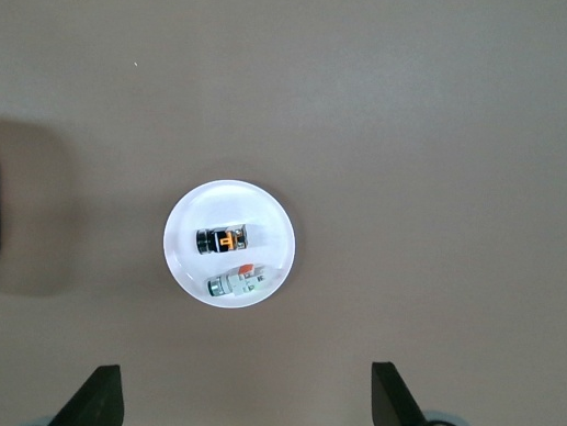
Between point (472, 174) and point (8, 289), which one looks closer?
point (472, 174)

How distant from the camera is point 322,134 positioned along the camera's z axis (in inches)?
22.85

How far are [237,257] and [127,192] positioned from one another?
0.18 m

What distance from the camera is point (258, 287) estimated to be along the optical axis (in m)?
0.60

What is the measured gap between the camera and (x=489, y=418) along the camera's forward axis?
647 millimetres

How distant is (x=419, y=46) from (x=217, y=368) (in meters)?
0.54

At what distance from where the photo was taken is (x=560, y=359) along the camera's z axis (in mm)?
629

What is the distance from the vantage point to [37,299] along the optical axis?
630mm

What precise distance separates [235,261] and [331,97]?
0.26m

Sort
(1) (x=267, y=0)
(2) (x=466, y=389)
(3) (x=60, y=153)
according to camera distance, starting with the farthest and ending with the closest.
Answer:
(2) (x=466, y=389)
(3) (x=60, y=153)
(1) (x=267, y=0)

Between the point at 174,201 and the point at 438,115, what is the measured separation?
1.247ft

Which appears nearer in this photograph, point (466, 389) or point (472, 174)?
point (472, 174)

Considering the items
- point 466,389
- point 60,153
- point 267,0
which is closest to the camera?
point 267,0

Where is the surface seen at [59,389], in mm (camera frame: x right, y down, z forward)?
(-354, 278, 655)

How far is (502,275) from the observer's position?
0.61 metres

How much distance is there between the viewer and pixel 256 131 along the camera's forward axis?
1.907ft

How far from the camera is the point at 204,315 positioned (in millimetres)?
629

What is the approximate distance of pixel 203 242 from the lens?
0.58m

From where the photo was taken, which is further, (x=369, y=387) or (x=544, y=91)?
(x=369, y=387)

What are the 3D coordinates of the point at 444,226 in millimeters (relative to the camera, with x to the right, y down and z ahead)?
(226, 19, 598)

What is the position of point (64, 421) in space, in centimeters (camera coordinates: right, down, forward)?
(-6.0, 5.7, 11.3)

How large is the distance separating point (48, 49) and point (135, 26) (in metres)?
0.12

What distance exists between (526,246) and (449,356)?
19.4cm
